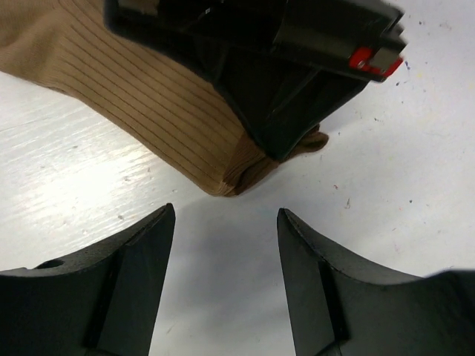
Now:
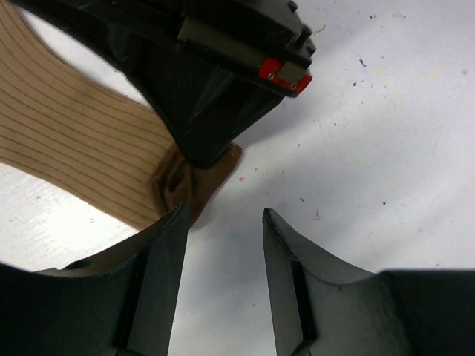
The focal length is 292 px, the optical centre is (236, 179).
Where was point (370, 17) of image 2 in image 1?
[420, 23]
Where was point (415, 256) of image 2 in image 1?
[432, 256]
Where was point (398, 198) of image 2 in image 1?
[424, 198]
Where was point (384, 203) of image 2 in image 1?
[410, 201]
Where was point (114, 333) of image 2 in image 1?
on the gripper
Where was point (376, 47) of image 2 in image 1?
[421, 52]
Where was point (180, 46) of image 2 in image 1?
moved
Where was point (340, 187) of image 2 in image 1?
[372, 180]
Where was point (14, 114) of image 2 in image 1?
[63, 59]
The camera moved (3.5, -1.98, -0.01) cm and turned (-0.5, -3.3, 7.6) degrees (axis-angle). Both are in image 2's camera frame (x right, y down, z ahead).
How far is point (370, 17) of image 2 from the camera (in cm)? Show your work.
Match in image 1: (420, 23)
Lens distortion: small
Corrected for the turn = (420, 23) rotated by (0.5, 3.3, -7.6) degrees = (422, -11)
Parallax in x = 422 - 370 = 52 px
Pixels from centre = 422 - 236 = 186 px
Depth = (focal length · move right - pixels from centre · move ahead) / parallax = (292 · 3.5 - 186 · (-0.01)) / 52 = (1022 - (-1.86)) / 52 = 1023.86 / 52 = 19.7 cm
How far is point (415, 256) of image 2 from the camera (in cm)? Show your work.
Match in image 1: (432, 256)
Lens distortion: small
Corrected for the turn = (432, 256) rotated by (0.5, 3.3, -7.6) degrees = (466, 228)
Parallax in x = 466 - 415 = 51 px
Pixels from centre = 466 - 236 = 230 px
Depth = (focal length · move right - pixels from centre · move ahead) / parallax = (292 · 3.5 - 230 · (-0.01)) / 51 = (1022 - (-2.3)) / 51 = 1024.3 / 51 = 20.1 cm
